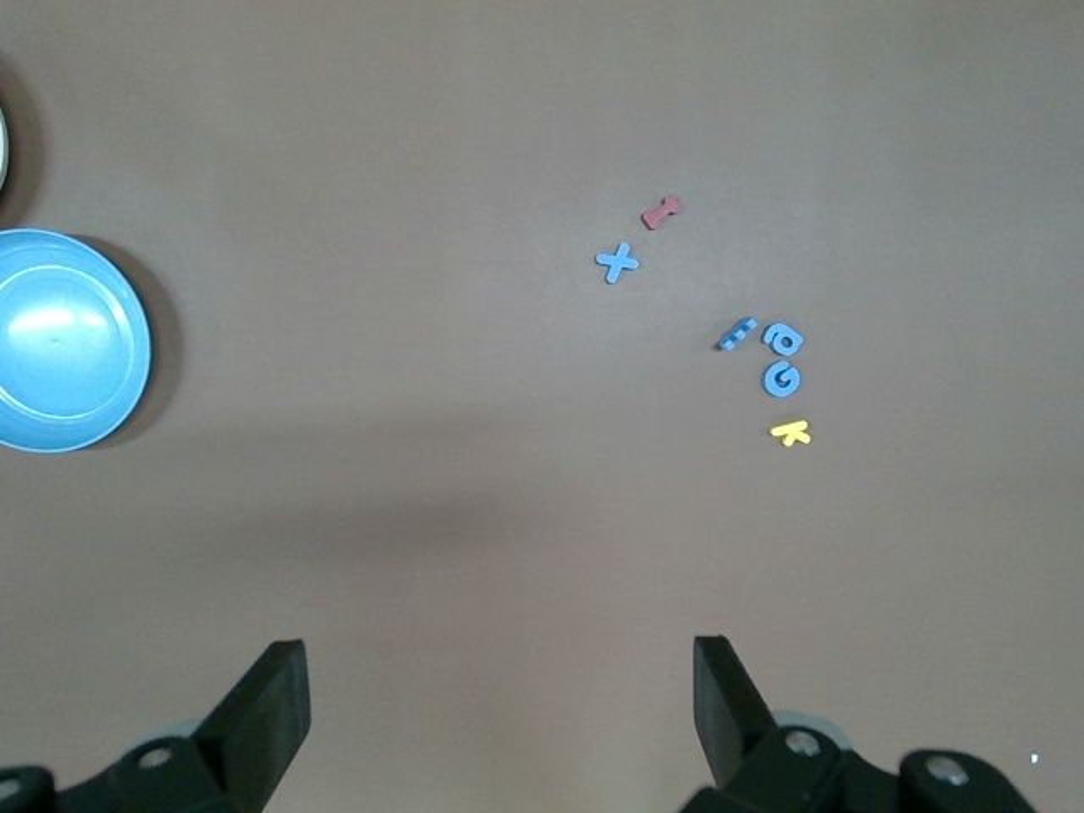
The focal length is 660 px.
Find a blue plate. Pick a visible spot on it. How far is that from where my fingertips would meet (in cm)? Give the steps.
Where the fingertips would meet: at (502, 647), depth ≈ 16.4 cm
Blue plate: at (73, 322), depth ≈ 59.3 cm
Forward = object depth - fingertip depth = 59.3 - 16.4 = 42.9 cm
Right of the fingertips ≈ -42.1 cm
Down from the fingertips ≈ -13.9 cm
Straight-line distance = √(forward² + right² + down²) = √(42.9² + (-42.1)² + (-13.9)²) = 61.7 cm
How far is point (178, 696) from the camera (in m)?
0.648
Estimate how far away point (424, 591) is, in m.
0.635
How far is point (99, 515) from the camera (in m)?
0.625
